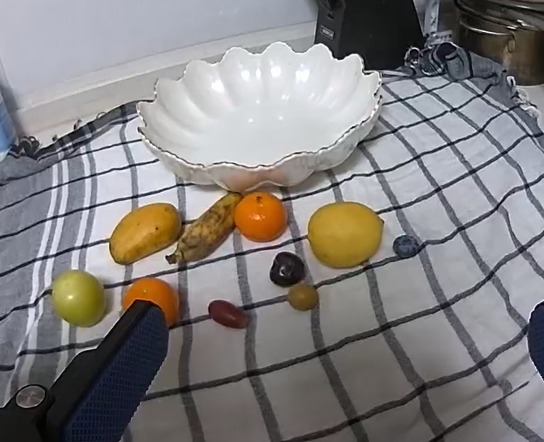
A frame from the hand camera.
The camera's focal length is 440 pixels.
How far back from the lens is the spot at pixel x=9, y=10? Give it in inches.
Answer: 20.2 inches
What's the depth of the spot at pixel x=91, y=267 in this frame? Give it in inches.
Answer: 16.1 inches
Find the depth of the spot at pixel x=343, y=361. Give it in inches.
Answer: 12.2 inches
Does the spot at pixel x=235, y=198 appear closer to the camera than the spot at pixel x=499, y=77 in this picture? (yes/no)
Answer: yes
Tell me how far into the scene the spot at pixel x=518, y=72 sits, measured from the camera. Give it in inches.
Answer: 22.1 inches
